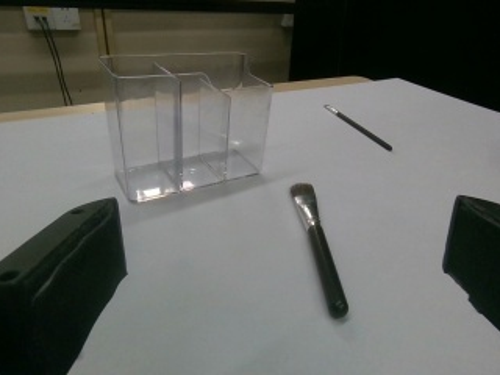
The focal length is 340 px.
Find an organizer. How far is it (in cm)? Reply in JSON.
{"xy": [188, 100], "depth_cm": 24.8}
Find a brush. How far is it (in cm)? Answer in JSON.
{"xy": [303, 196], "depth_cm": 29.5}
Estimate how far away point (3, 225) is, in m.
0.238
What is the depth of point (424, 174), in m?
0.363
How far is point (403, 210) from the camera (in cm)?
30.3
